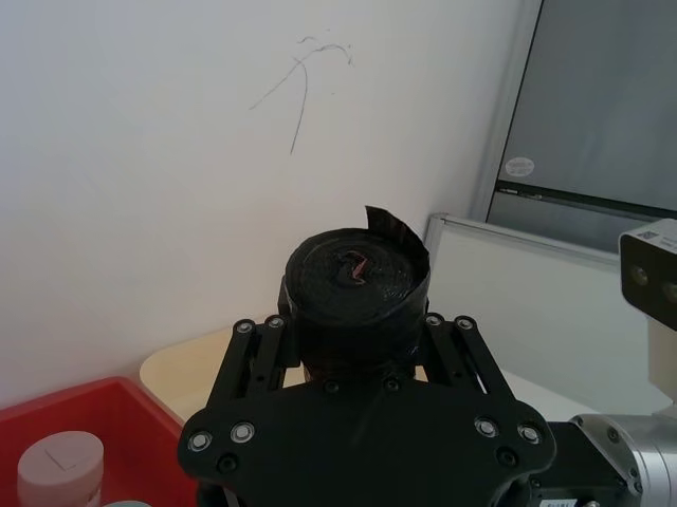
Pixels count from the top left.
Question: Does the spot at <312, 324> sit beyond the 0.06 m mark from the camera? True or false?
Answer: true

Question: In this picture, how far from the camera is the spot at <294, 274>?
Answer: about 0.155 m

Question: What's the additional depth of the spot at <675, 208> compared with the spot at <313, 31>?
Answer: about 0.312 m

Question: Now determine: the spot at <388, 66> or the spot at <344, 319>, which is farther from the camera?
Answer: the spot at <388, 66>

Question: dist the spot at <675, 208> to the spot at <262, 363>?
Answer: about 0.973 m

